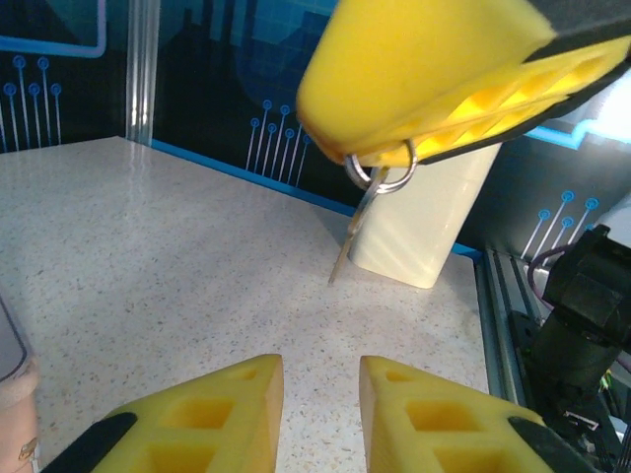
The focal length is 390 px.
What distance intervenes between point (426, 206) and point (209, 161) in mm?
492

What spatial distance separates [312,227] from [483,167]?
0.259 meters

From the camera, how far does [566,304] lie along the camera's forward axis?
33.1 cm

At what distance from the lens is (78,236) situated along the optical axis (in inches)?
16.39

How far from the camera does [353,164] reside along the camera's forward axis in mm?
72

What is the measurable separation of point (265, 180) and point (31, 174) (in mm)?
378

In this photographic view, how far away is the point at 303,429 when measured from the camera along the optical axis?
27.1 cm

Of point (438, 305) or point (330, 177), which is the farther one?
point (330, 177)

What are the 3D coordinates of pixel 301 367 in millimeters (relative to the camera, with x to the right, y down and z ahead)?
(-12, 111, 323)

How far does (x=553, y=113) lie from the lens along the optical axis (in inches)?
3.50

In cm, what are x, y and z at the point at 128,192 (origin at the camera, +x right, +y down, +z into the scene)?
(-26.6, -6.2, 54.3)

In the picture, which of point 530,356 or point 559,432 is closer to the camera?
point 559,432

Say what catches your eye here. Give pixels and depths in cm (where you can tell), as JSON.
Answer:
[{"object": "key", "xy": [345, 250]}, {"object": "small silver ring", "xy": [384, 177]}, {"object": "cream block", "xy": [419, 227], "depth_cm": 45.9}, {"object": "counter", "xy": [149, 247], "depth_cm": 43.0}]

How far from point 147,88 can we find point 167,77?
0.148 feet

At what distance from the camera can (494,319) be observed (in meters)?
0.481

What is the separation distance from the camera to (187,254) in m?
0.436

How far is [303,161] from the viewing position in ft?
2.410
